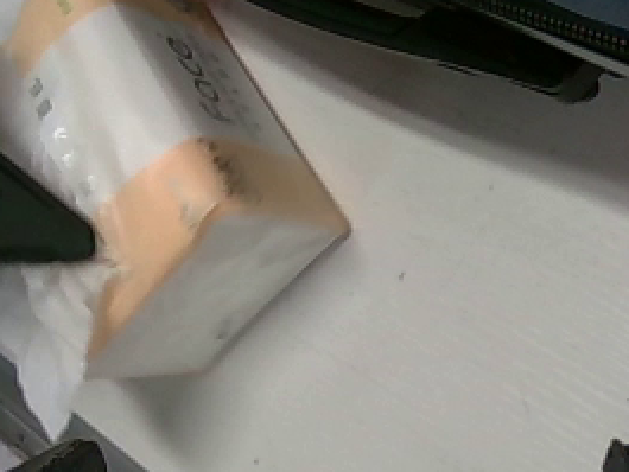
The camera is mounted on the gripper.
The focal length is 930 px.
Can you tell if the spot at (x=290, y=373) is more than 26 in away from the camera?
Nope
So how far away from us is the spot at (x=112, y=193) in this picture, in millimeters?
323 mm
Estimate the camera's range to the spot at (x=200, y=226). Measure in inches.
11.9 in
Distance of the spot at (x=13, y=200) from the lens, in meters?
0.319 m
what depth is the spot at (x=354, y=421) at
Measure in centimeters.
35.1 cm
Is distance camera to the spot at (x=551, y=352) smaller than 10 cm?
Nope
